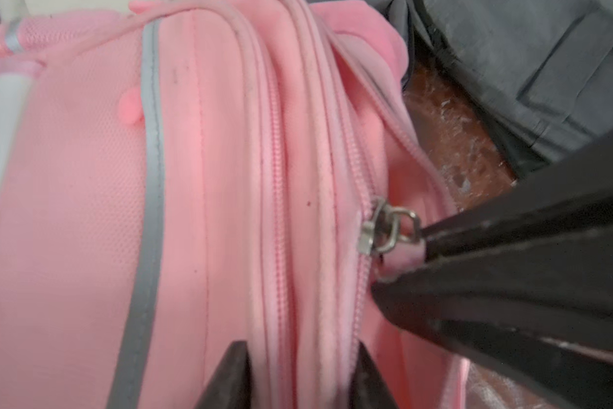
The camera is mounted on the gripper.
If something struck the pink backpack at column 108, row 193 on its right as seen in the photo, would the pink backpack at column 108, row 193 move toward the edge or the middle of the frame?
the edge

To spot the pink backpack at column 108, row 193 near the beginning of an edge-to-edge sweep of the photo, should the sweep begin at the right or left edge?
left

